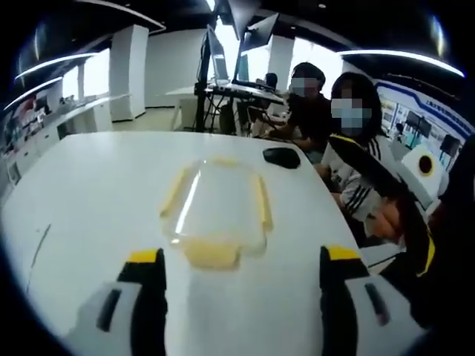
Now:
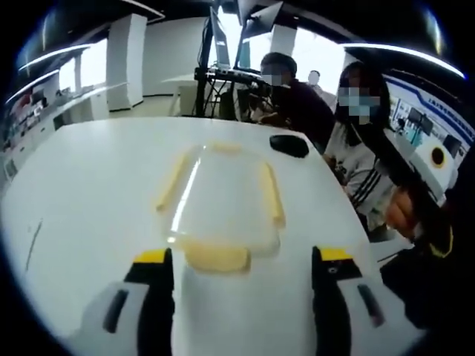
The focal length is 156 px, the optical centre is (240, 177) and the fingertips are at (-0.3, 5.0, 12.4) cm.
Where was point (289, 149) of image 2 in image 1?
[282, 161]
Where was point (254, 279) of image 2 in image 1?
[243, 275]
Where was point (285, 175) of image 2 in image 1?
[277, 185]
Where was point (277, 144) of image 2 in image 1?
[271, 156]
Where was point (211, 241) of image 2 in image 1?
[208, 241]
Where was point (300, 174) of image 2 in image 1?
[292, 184]
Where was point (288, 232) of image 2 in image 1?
[276, 235]
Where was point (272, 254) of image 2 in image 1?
[260, 253]
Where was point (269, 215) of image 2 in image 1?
[259, 220]
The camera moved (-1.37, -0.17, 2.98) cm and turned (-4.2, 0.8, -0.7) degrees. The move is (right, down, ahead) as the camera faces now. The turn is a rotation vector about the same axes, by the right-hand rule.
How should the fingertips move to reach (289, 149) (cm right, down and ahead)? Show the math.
Same point in image 1: (282, 161)
Lens distortion: small
Corrected for the turn = (282, 161) rotated by (4.2, -0.8, 0.7) degrees = (280, 150)
Shift in x = 280 - 289 = -9 px, too small to triangulate
Depth by eye ≈ 32.9 cm
Right of the camera ≈ 11.0 cm
Down from the camera ≈ -6.2 cm
From the fingertips = (right, down, depth) - fingertips = (11.0, -6.2, 32.9) - (-0.3, 5.0, 12.4) = (11.3, -11.2, 20.5) cm
Between the fingers? no
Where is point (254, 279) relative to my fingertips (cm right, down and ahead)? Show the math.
Same point in image 1: (243, 275)
Lens distortion: too large to triangulate
Depth by eye ≈ 13.2 cm
Right of the camera ≈ 1.4 cm
Down from the camera ≈ 10.3 cm
From the fingertips = (right, down, depth) - fingertips = (1.4, 10.3, 13.2) - (-0.3, 5.0, 12.4) = (1.7, 5.3, 0.8) cm
Between the fingers? no
